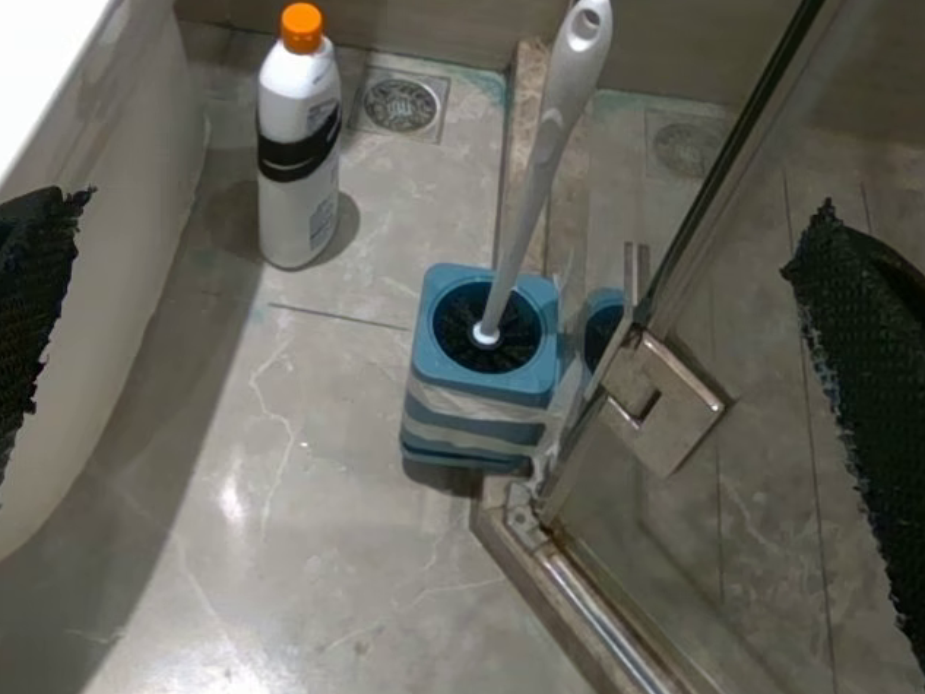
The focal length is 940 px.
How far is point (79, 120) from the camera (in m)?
0.500
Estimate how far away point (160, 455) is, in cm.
76.8
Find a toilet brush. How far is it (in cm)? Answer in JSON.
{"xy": [545, 143], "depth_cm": 49.7}
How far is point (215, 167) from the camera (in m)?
0.926
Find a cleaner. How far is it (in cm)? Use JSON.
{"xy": [298, 143], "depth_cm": 74.9}
